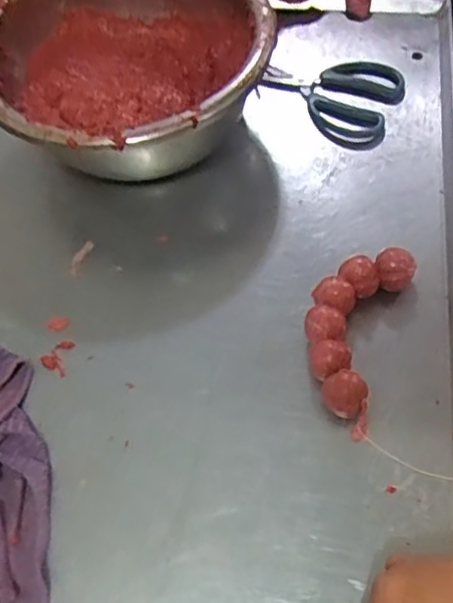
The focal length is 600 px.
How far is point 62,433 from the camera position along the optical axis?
52.5 cm

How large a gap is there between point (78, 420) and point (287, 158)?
364 mm

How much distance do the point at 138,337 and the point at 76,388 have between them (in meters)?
0.07

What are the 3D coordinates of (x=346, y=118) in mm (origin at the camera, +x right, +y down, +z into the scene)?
(135, -198, 682)

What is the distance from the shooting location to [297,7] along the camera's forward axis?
0.78 metres

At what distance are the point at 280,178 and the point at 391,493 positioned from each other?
14.23 inches

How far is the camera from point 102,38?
0.72 m

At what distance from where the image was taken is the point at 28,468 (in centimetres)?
50.2

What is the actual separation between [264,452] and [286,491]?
0.131 ft

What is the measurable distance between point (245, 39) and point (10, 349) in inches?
16.02

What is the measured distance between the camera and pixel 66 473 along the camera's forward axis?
19.92 inches

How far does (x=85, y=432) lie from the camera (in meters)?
0.52

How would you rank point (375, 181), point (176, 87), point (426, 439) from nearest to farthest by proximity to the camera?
point (426, 439) < point (375, 181) < point (176, 87)

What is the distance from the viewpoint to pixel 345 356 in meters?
0.50

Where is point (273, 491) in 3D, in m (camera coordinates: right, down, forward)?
(0.039, 0.156, 0.471)

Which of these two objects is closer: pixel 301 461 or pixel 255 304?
pixel 301 461

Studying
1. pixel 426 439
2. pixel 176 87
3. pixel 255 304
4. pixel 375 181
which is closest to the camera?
pixel 426 439

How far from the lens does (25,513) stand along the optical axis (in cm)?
48.3

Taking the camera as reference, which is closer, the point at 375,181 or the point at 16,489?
the point at 16,489

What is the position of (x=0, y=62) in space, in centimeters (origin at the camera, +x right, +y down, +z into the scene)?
(-21.4, -22.6, 66.0)

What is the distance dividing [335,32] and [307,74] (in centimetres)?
9.5

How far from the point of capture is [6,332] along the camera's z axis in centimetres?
58.7
